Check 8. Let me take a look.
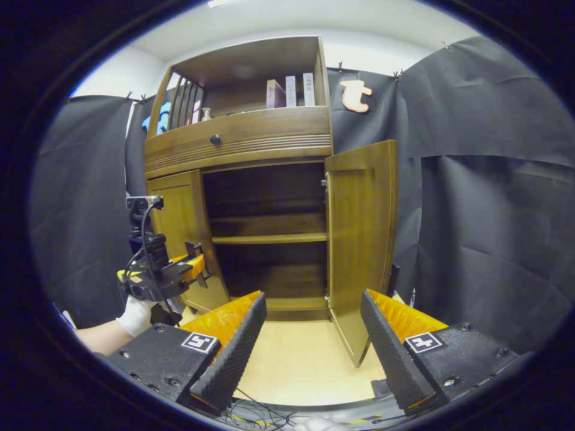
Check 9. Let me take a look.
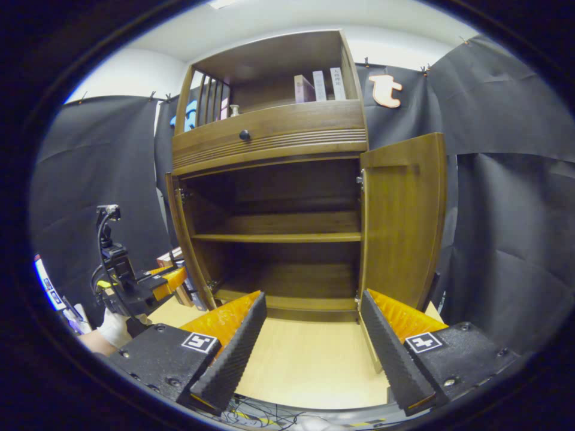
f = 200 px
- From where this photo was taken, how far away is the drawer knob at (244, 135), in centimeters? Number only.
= 43.2
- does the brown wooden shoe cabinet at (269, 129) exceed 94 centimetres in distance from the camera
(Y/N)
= N.
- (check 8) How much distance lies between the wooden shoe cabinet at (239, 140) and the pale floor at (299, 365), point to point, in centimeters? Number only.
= 69.8
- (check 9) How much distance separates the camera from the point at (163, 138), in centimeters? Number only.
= 105.2
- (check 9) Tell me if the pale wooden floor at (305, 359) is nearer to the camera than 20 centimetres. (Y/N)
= N.
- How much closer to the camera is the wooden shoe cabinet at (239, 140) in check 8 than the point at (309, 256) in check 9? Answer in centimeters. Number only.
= 46.6
